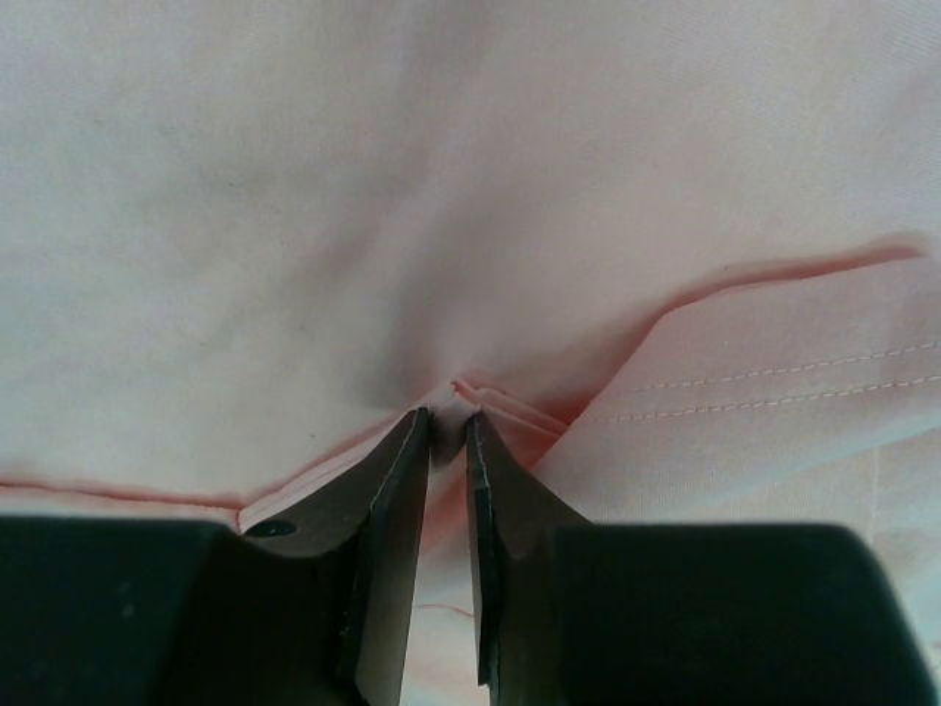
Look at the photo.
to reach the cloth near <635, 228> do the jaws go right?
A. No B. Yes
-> B. Yes
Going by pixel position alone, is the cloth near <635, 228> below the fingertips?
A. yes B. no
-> B. no
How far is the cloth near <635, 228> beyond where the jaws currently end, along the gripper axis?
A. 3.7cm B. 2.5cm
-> B. 2.5cm
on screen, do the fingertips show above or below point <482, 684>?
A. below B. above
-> B. above
